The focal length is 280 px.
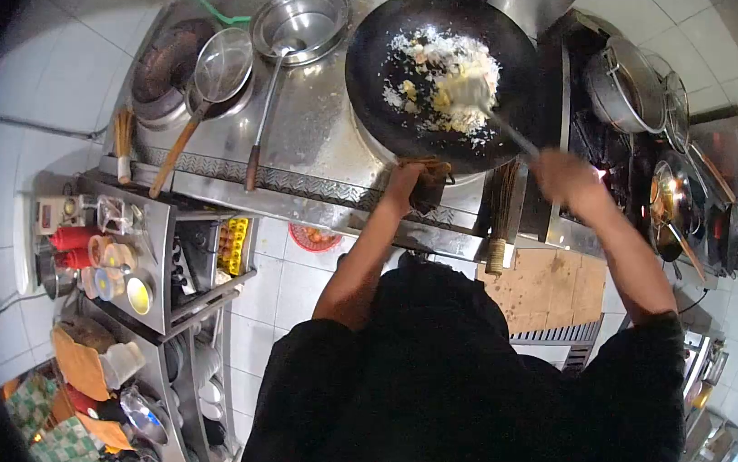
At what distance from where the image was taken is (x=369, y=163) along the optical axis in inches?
27.62

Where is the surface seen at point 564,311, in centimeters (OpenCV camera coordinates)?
(119.3, 51.1, 137.3)

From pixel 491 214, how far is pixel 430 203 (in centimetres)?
25.3

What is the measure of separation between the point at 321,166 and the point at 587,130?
753 millimetres

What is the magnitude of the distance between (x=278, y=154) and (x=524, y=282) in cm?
139.2

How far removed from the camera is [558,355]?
136.7 cm

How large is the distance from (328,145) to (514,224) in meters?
0.53

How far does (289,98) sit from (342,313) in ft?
1.93

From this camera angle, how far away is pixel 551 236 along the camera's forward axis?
61.4 cm

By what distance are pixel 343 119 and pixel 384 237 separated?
39.2 centimetres

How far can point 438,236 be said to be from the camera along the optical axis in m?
0.67

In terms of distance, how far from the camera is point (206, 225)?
3.113 ft

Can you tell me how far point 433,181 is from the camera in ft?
1.62

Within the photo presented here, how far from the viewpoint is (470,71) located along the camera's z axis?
0.59 metres

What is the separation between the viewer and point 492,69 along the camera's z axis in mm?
574

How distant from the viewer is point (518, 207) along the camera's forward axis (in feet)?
2.18

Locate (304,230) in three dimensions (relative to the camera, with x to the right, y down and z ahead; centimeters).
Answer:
(-29.3, 0.0, 126.1)

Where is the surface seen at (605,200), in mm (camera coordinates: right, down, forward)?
(285, -36, 248)
